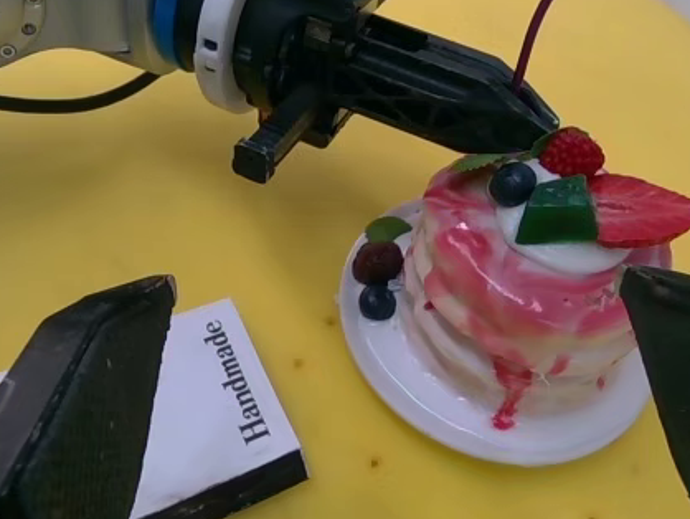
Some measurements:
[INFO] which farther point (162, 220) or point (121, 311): point (162, 220)
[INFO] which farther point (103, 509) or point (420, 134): point (420, 134)
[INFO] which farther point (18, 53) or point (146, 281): point (18, 53)
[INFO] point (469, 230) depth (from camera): 20.3 centimetres
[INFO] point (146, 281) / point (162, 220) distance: 18.7 centimetres
